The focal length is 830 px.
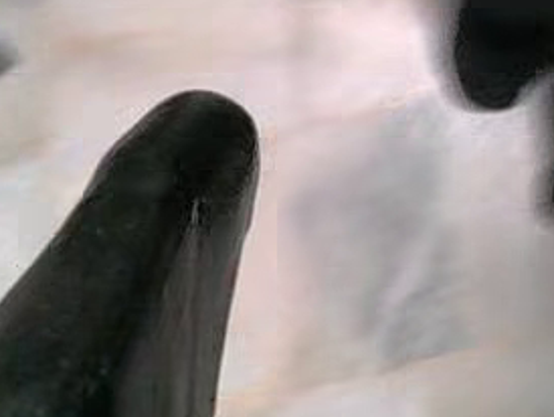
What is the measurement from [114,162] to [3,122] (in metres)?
0.854

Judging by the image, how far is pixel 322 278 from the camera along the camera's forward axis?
79.5cm

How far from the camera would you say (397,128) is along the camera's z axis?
801mm

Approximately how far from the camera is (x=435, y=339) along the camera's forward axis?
0.766 m

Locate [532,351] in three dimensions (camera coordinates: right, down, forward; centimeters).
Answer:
(23.6, 13.2, 75.3)

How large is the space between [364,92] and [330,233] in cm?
14.4

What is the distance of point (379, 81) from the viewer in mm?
811

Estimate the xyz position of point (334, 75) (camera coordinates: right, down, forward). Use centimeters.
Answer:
(5.7, -13.4, 82.1)

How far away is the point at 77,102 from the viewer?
34.46 inches

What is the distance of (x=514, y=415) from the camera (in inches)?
29.13

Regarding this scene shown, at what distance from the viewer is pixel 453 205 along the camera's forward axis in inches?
30.88

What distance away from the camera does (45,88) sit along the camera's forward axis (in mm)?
888

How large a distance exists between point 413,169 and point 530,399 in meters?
0.239

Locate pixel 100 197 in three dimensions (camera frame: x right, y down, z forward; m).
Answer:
(-0.015, -0.001, 0.076)

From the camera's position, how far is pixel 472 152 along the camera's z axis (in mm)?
785
